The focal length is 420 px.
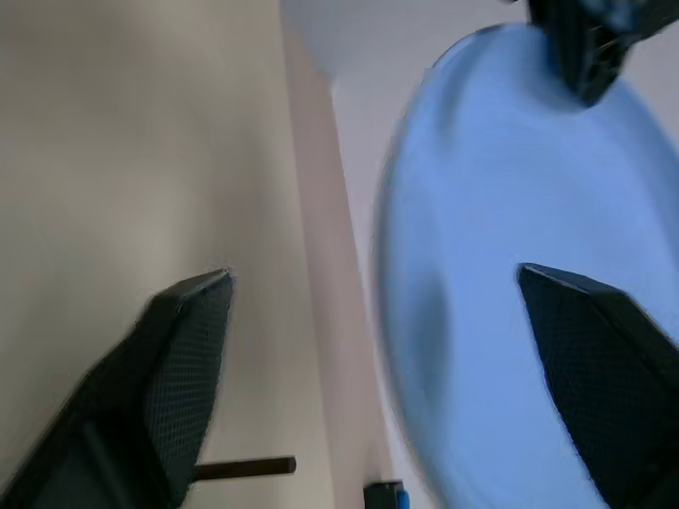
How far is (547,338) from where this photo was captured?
0.293 feet

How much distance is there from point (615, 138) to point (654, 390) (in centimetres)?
18.9

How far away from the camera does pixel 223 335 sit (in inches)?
3.75

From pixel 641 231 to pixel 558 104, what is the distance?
0.079 meters

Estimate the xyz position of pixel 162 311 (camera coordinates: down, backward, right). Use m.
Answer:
(0.010, -0.072, -0.029)

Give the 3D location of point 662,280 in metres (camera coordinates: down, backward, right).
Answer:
(0.013, -0.201, 0.160)

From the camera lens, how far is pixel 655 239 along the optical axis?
20.7cm

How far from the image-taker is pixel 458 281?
130 millimetres

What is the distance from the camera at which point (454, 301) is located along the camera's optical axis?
0.125 m

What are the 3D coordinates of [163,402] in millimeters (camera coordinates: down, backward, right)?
(23, -63, -26)

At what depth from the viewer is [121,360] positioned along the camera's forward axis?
6.3 cm

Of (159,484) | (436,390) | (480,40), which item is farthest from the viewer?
(480,40)

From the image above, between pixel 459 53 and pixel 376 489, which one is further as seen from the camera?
pixel 376 489

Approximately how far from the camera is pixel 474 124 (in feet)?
0.512

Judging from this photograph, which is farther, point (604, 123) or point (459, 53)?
point (604, 123)

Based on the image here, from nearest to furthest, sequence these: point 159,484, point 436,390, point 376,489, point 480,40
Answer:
point 159,484, point 436,390, point 480,40, point 376,489

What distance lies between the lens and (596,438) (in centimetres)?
7.3

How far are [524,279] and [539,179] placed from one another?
0.307 feet

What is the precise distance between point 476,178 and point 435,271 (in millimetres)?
48

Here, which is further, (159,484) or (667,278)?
(667,278)

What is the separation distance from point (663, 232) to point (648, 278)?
2.9 centimetres

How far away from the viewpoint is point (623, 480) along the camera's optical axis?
6.6 cm

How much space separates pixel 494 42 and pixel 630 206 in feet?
0.366
